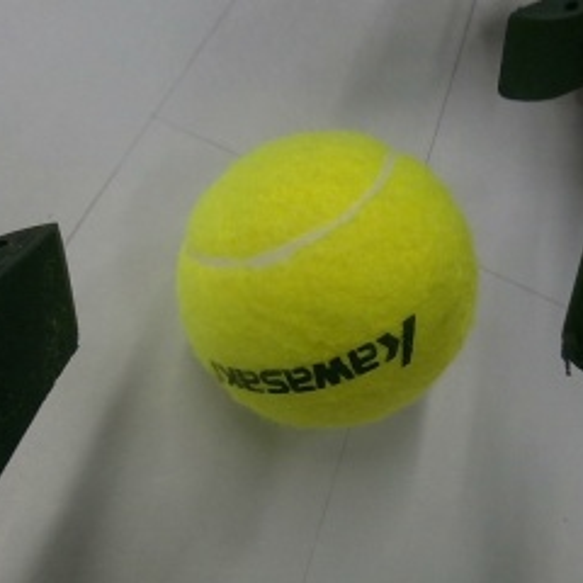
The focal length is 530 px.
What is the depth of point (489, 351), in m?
0.17
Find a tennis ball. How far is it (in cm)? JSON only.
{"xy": [326, 273], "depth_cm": 9.3}
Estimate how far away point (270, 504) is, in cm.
13.2
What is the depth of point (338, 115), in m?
0.20
